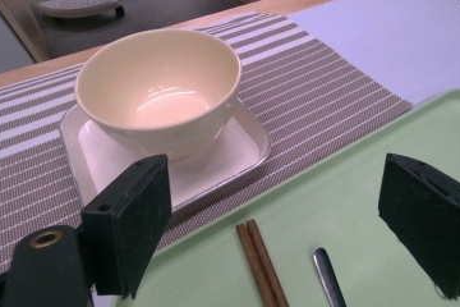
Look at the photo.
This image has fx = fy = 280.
depth from camera for the green tray
No need to be exact.

~209 mm

I'm about to grab the bowl. How wide is it? No need to be exact.

~120 mm

Find the depth of the bowl. No need to be exact.

~258 mm

